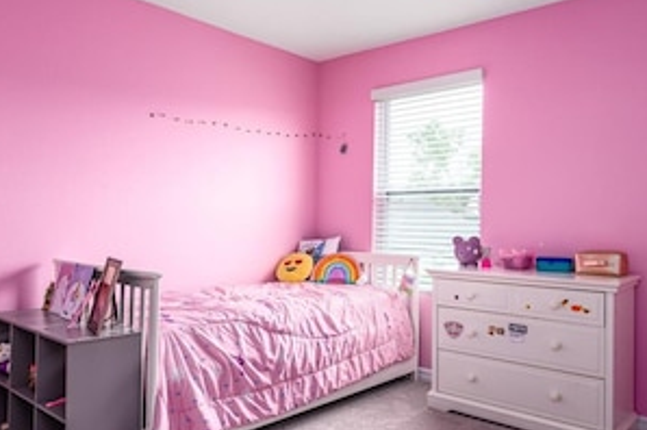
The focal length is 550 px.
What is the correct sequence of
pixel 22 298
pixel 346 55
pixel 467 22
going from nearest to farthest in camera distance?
pixel 22 298 → pixel 467 22 → pixel 346 55

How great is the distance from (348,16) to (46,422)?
2.79m

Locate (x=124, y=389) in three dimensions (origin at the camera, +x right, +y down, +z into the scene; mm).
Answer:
(-813, 722, 2315)

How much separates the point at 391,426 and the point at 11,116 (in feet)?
8.40

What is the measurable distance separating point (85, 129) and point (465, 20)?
2445 millimetres

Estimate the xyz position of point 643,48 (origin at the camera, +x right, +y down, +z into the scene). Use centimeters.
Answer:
(174, -90, 286)

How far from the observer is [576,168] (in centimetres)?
310

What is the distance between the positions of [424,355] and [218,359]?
5.82ft

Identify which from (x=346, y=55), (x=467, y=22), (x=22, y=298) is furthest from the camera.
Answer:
(x=346, y=55)

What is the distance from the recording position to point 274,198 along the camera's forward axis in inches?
167

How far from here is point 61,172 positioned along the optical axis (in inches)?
122

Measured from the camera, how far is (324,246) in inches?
168

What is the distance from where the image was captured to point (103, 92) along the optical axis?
3.26m

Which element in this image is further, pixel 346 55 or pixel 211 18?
pixel 346 55

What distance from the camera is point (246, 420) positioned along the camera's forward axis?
8.67 ft

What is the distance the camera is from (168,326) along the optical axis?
2480 mm

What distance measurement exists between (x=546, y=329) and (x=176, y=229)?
2.32m

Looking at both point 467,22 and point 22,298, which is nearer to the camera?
point 22,298

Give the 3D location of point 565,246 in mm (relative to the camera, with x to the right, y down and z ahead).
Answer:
(1432, 183, 3139)

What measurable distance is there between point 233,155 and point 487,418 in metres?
2.40

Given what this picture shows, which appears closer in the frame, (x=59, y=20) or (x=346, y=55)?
(x=59, y=20)

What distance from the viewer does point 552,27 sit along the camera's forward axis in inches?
126

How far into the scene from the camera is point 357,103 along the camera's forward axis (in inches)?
169
